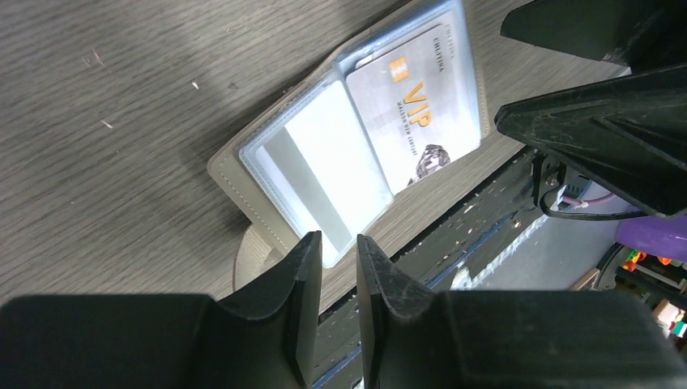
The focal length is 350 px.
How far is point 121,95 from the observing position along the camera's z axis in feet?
0.413

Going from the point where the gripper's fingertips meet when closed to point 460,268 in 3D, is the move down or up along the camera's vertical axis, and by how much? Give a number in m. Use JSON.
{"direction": "down", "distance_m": 0.052}

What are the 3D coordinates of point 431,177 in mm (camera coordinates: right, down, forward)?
(63, -13, 253)

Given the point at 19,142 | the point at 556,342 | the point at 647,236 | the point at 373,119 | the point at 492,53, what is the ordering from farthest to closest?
the point at 647,236
the point at 492,53
the point at 373,119
the point at 19,142
the point at 556,342

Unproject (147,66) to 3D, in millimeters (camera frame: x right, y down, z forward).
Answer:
(-72, -47, 126)

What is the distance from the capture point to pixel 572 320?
0.107ft

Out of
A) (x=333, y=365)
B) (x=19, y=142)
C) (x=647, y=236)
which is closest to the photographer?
(x=19, y=142)

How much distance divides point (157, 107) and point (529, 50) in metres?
0.254

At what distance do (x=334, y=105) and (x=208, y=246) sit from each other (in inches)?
3.64

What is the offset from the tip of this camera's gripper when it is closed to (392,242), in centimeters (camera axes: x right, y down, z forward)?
(3.9, 1.7, 11.1)

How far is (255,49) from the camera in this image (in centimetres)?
14.6

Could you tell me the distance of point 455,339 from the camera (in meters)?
0.032

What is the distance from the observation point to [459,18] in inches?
6.56

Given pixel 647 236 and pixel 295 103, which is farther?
pixel 647 236

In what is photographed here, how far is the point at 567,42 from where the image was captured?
198 mm

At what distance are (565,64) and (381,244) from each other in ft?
0.732

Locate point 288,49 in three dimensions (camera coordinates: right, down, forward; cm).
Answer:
(-2.4, -6.4, 15.4)

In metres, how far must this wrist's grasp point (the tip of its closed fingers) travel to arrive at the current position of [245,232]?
0.053

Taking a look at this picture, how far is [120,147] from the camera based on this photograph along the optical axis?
0.435 ft

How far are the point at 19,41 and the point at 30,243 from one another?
0.071m

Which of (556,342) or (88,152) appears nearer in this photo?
(556,342)

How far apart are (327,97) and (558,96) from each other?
9.6 centimetres

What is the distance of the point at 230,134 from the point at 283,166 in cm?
2.7

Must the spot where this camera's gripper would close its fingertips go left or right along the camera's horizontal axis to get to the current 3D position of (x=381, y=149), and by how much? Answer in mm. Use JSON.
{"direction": "right", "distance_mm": 24}

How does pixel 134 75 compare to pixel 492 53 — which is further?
pixel 492 53

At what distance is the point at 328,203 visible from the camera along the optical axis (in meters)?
0.189

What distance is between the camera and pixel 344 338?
10.83 inches
